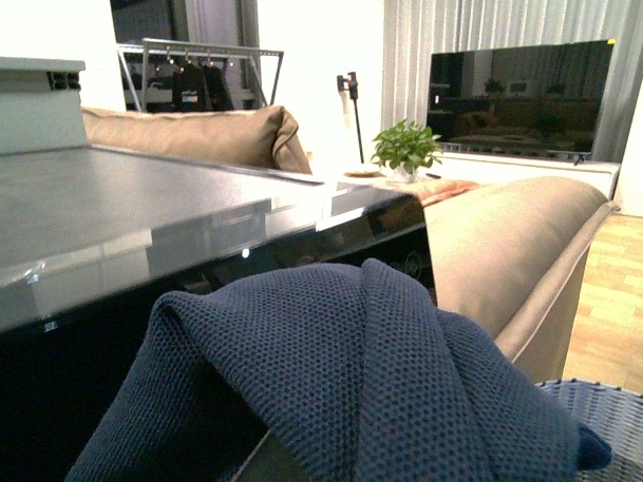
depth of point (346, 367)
Roughly 63 millimetres from the viewpoint.
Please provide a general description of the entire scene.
The photo shows an indoor living space with a dark blue cloth in the foreground beside a dark, glossy surface. Behind them are beige upholstered furniture and a green potted plant. A clothes rack with dark garments stands in the background, and the floor on the right has a wood finish.
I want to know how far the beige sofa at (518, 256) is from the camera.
660 millimetres from the camera.
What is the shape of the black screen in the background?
The black screen is rectangular.
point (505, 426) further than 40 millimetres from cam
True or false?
true
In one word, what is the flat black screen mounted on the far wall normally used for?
Viewing
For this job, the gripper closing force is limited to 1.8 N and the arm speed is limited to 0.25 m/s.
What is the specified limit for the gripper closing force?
The gripper closing force is limited to 1.8 N.
